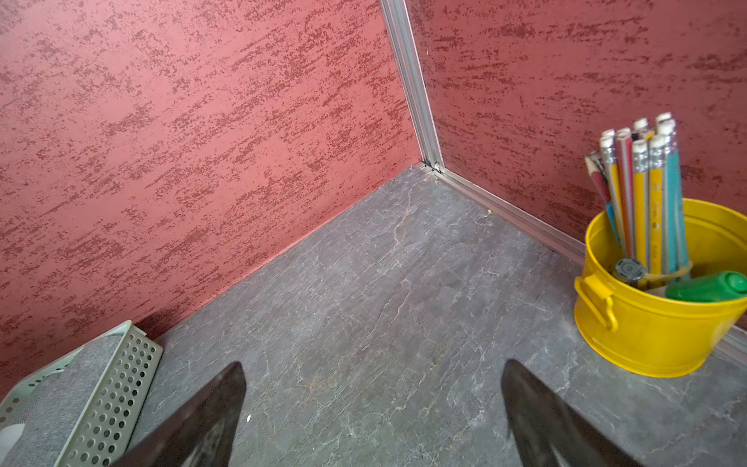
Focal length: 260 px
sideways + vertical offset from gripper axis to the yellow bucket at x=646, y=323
You'd move 19.9 centimeters right and 5.3 centimeters down.
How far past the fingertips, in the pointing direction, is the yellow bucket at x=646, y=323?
About 7.9 centimeters.
